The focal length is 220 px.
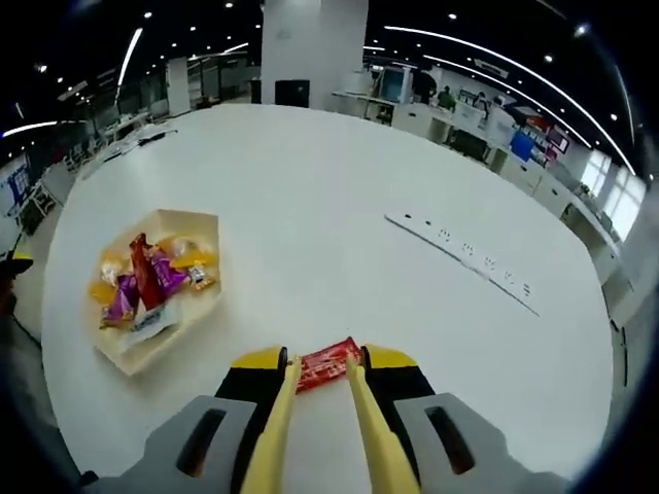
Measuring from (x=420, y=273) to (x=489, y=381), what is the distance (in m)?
0.151

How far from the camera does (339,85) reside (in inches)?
81.43

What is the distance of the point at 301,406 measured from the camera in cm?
13.6

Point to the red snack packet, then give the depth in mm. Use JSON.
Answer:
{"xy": [330, 363], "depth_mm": 151}

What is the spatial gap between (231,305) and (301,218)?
0.488 feet

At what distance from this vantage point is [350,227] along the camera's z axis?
283 millimetres

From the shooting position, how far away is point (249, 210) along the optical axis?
0.972 feet

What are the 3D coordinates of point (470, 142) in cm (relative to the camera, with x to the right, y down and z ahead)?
(196.1, -149.3, 220.1)

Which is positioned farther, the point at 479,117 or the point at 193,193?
the point at 479,117

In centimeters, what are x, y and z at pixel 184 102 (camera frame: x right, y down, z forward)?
(-364.2, -388.4, 373.0)

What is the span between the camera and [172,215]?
9.30 inches

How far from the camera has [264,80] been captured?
90.32 inches

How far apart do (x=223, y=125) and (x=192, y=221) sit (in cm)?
70.3

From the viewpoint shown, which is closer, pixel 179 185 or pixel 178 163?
pixel 179 185

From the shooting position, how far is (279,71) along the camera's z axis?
83.25 inches

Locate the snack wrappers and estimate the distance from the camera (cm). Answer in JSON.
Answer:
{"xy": [150, 287], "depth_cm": 16.2}

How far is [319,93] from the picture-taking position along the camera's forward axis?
7.023 feet

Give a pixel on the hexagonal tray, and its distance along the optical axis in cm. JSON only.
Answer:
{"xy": [204, 218], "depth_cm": 23.1}

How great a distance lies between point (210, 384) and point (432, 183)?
496 millimetres

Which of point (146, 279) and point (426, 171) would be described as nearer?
point (146, 279)
